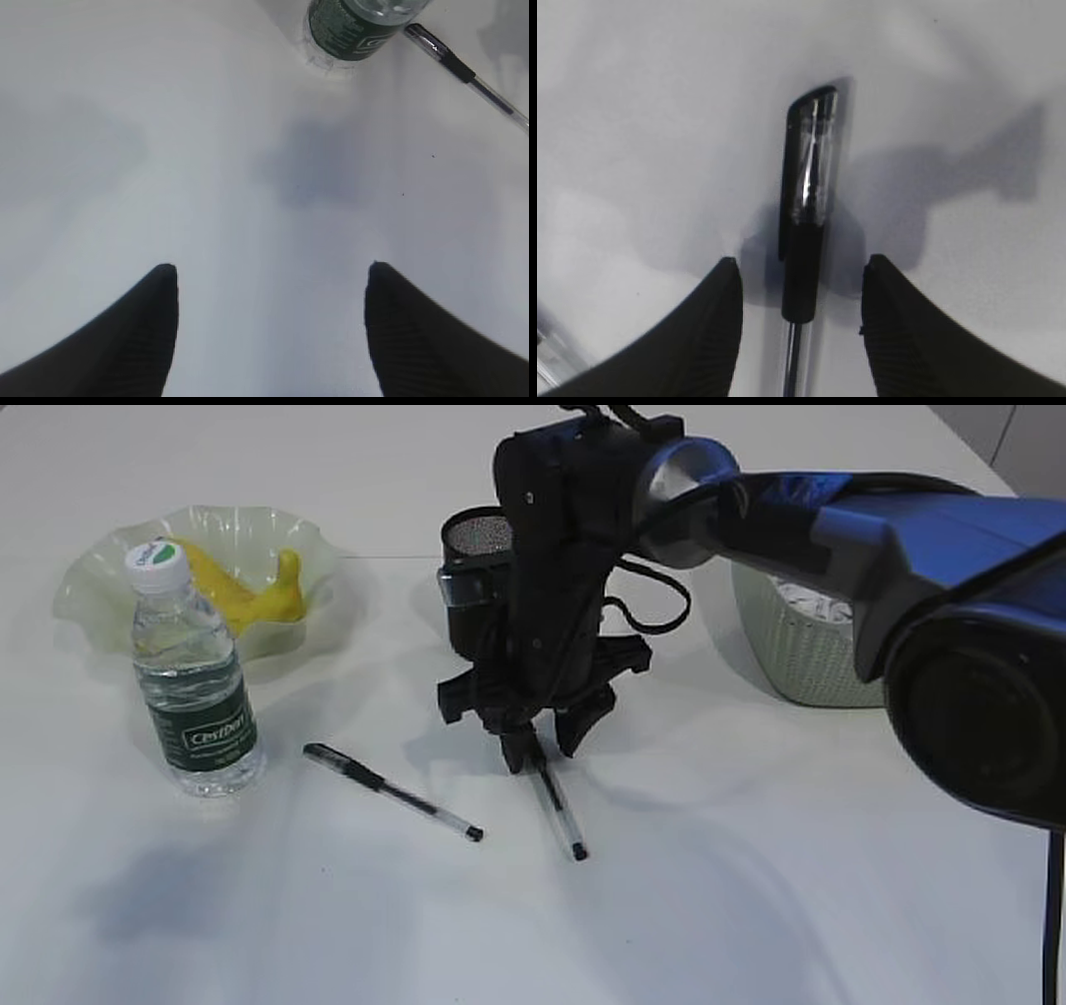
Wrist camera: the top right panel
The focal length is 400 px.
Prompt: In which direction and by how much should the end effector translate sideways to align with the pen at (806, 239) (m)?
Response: right by 0.002

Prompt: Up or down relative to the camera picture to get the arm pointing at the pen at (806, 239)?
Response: up

